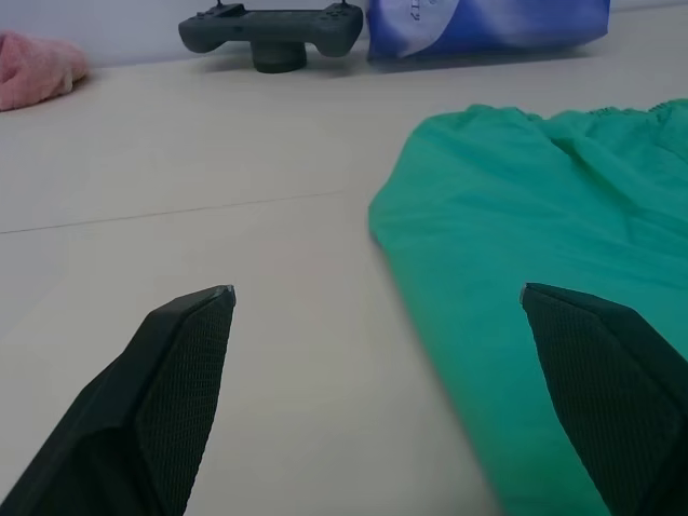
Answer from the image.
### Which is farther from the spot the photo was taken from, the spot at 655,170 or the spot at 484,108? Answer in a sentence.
The spot at 484,108 is more distant.

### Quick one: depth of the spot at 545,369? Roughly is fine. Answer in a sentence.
It's roughly 9 centimeters from the lens.

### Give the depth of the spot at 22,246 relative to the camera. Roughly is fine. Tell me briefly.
Maybe 25 centimeters.

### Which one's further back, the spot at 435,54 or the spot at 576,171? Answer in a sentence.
The more distant is the spot at 435,54.

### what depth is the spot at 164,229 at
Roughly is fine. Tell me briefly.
25 centimeters from the camera.

